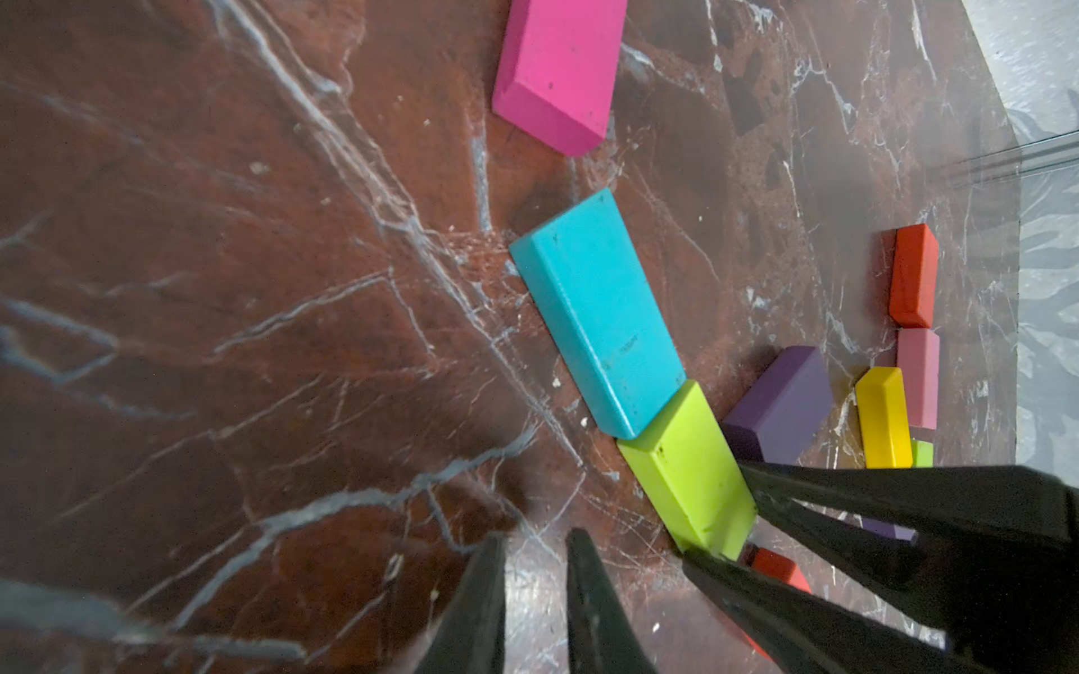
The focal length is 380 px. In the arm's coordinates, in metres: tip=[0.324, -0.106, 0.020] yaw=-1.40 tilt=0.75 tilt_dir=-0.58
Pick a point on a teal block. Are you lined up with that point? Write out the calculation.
Teal block: pixel (579, 265)
Where the gripper would land if it went straight down: (518, 535)
Error right in the picture: about 0.008 m
Error up in the picture: about 0.067 m
Picture right, in the arm's axes = (cos(yaw), sin(yaw)) = (cos(-1.40), sin(-1.40)) = (0.170, -0.985)
Picture up, in the arm's axes = (-sin(yaw), cos(yaw)) = (0.985, 0.170)
Move = error right * picture right + error up * picture up = 0.008 * (0.170, -0.985) + 0.067 * (0.985, 0.170) = (0.067, 0.004) m
Goal = tip + move = (0.324, -0.106) + (0.067, 0.004) = (0.391, -0.102) m
Distance to move = sqrt(0.067^2 + 0.004^2) = 0.067 m
Lined up (within 0.02 m)? 0.067 >= 0.02, so no
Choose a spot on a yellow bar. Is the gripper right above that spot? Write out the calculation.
Yellow bar: pixel (882, 401)
Where the gripper would land if it went straight down: (518, 535)
Error right in the picture: about 0.227 m
Error up in the picture: about 0.021 m
Picture right, in the arm's axes = (cos(yaw), sin(yaw)) = (cos(-1.40), sin(-1.40)) = (0.170, -0.985)
Picture up, in the arm's axes = (-sin(yaw), cos(yaw)) = (0.985, 0.170)
Move = error right * picture right + error up * picture up = 0.227 * (0.170, -0.985) + 0.021 * (0.985, 0.170) = (0.059, -0.220) m
Goal = tip + move = (0.324, -0.106) + (0.059, -0.220) = (0.383, -0.326) m
Distance to move = sqrt(0.059^2 + (-0.220)^2) = 0.228 m
Lined up (within 0.02 m)? 0.228 >= 0.02, so no
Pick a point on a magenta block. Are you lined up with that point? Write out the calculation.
Magenta block: pixel (563, 36)
Where the gripper would land if it went straight down: (518, 535)
Error right in the picture: about 0.003 m
Error up in the picture: about 0.120 m
Picture right, in the arm's axes = (cos(yaw), sin(yaw)) = (cos(-1.40), sin(-1.40)) = (0.170, -0.985)
Picture up, in the arm's axes = (-sin(yaw), cos(yaw)) = (0.985, 0.170)
Move = error right * picture right + error up * picture up = 0.003 * (0.170, -0.985) + 0.120 * (0.985, 0.170) = (0.119, 0.017) m
Goal = tip + move = (0.324, -0.106) + (0.119, 0.017) = (0.443, -0.089) m
Distance to move = sqrt(0.119^2 + 0.017^2) = 0.120 m
Lined up (within 0.02 m)? 0.120 >= 0.02, so no
